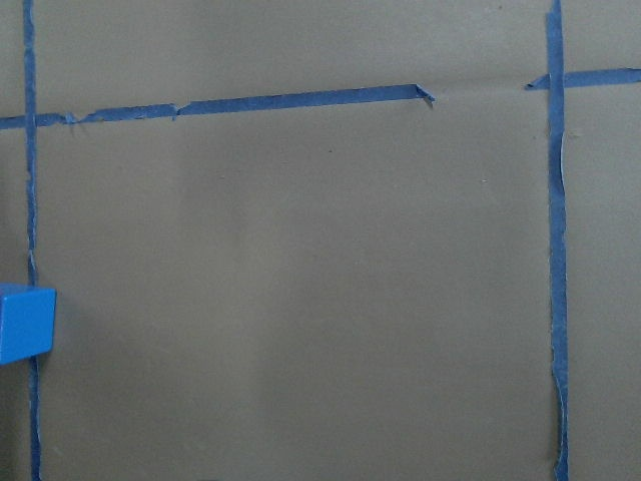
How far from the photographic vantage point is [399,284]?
0.321m

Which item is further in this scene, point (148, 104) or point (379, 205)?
point (148, 104)

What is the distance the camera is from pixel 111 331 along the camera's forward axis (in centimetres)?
36.1

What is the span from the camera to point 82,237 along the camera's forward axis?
0.365 meters

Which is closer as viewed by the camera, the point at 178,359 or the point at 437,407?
the point at 437,407

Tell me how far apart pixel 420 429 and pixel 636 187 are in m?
0.213

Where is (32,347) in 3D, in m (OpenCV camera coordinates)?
(-0.218, 0.082, 0.348)

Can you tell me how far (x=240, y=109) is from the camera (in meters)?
0.342

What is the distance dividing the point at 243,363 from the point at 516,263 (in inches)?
8.06

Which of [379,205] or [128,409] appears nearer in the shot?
[379,205]

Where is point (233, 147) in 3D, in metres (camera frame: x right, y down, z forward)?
(-0.064, -0.067, 0.343)

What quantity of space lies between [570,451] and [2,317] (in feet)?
1.298

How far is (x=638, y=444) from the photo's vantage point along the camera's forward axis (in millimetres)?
295

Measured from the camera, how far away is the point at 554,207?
0.995ft

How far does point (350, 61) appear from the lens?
0.327 metres

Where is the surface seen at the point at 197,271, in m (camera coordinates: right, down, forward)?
(-0.093, 0.024, 0.348)

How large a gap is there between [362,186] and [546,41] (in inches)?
6.03

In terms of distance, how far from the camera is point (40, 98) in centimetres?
37.2

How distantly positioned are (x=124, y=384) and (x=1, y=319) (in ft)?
0.322

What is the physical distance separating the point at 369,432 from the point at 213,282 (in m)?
0.156

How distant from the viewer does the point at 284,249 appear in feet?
1.103
